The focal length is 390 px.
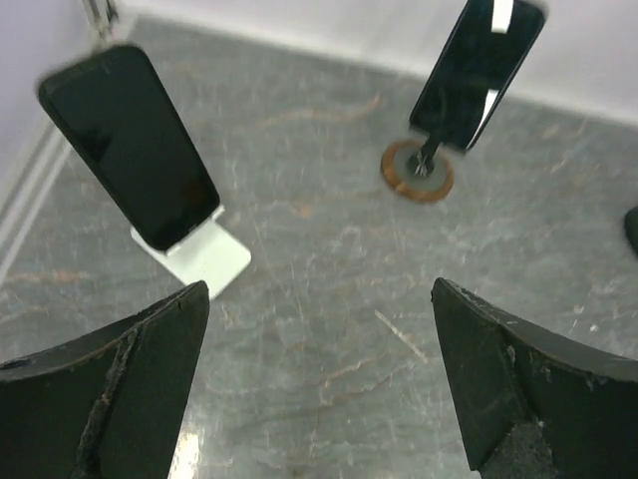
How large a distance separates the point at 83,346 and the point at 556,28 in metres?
0.66

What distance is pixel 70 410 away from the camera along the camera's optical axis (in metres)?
0.07

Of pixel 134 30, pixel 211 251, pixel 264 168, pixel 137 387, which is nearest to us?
pixel 137 387

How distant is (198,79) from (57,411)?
1.651 feet

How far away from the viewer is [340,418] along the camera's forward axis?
0.34 m

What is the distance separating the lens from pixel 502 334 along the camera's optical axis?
93 millimetres

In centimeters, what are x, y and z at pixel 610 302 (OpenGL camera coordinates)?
(33.6, -7.3, -45.3)

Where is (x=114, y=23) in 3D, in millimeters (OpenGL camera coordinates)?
(-297, 307, -544)

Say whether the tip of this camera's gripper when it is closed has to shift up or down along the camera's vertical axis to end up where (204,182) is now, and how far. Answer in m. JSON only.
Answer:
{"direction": "up", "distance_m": 0.069}

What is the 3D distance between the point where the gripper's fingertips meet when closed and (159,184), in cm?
20.9

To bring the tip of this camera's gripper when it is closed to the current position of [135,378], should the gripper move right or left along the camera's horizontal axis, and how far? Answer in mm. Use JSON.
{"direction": "left", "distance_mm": 43}

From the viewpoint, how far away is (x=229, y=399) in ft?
1.10

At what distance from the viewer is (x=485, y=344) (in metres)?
0.10

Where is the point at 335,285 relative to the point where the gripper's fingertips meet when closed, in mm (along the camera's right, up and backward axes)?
(13, -27, -251)

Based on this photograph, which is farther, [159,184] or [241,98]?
[241,98]

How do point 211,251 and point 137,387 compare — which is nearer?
point 137,387

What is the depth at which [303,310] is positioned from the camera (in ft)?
1.26

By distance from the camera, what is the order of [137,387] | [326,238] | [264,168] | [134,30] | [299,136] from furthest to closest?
[134,30] > [299,136] > [264,168] > [326,238] > [137,387]

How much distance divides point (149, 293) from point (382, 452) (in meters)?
0.26

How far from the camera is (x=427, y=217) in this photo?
1.512ft

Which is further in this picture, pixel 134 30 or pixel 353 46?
pixel 353 46

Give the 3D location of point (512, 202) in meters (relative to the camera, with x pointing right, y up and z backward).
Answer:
(0.241, 0.050, -0.496)

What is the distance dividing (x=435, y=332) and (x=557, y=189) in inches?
11.34

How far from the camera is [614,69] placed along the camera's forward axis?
0.57 metres

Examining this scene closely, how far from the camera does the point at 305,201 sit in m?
0.44

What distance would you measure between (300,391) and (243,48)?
17.76 inches

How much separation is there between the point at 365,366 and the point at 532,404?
302mm
